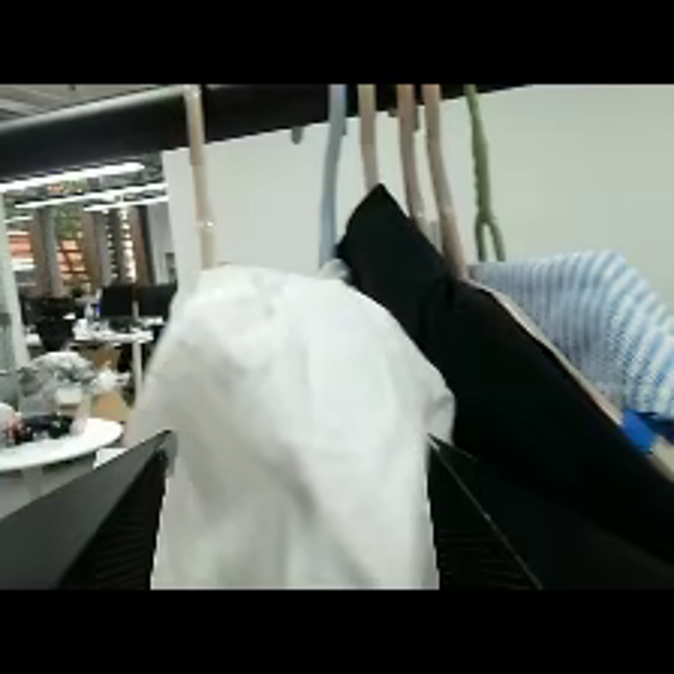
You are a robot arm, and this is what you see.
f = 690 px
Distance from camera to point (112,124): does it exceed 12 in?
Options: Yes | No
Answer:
Yes
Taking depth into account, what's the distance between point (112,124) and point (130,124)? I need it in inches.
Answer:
0.5 in
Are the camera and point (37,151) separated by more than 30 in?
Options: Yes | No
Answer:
No
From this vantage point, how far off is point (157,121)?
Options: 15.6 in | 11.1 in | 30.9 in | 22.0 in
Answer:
15.6 in
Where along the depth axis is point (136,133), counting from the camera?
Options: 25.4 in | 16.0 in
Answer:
16.0 in
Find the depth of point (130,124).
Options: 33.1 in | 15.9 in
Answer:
15.9 in
